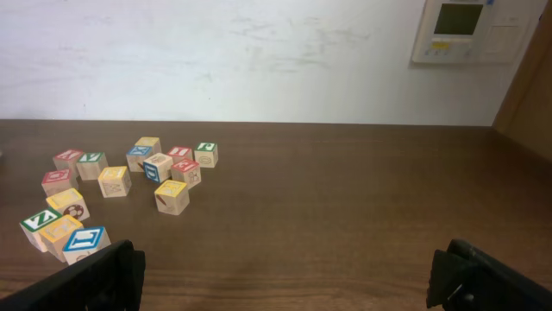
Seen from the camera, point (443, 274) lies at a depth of 3 inches.
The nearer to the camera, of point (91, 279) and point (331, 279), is point (91, 279).
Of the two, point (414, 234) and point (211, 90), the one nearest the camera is point (414, 234).
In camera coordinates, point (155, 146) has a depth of 18 inches.
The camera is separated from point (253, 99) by 24 inches.
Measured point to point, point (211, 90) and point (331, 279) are 17 inches apart.
